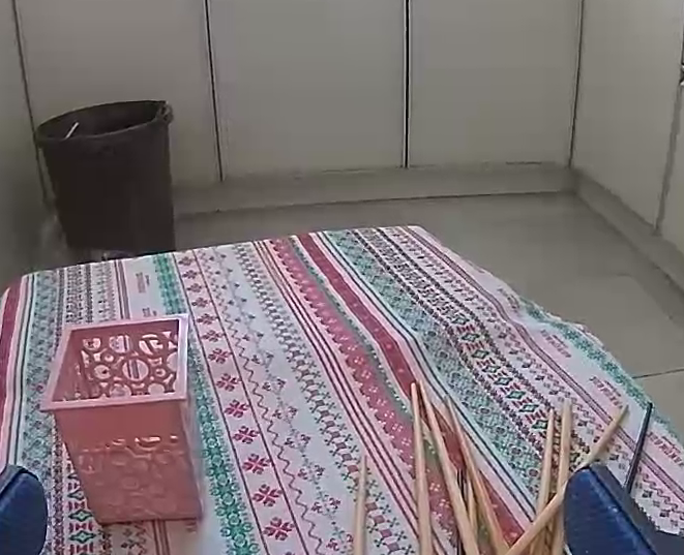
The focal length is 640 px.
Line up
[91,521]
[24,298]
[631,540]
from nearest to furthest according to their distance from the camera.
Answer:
[631,540] < [91,521] < [24,298]

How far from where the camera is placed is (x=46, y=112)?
1221 millimetres

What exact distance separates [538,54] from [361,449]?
1163 mm

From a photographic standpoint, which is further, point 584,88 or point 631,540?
point 584,88

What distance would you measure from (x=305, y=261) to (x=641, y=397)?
340 mm

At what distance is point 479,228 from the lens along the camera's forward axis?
1.34 meters

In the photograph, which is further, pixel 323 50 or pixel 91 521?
pixel 323 50

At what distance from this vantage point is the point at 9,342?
0.52m

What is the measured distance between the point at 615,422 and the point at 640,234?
91.9cm

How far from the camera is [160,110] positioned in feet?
3.77

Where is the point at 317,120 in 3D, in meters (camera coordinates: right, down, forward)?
(-0.051, -0.333, 1.325)

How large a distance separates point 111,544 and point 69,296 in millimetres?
317

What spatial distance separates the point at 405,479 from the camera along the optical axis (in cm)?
38.6

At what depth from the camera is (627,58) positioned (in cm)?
112.8

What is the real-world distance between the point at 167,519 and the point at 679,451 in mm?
345

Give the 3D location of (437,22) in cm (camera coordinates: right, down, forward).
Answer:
(20.2, -53.3, 125.0)

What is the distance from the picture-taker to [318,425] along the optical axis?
430 mm

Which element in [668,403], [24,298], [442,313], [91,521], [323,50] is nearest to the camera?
[91,521]

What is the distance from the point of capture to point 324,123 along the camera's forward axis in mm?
1330

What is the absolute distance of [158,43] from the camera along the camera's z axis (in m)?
1.19

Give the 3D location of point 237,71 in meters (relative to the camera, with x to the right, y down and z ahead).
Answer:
(-0.210, -0.423, 1.248)

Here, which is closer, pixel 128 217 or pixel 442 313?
pixel 442 313

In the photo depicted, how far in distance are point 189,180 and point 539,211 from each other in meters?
0.79
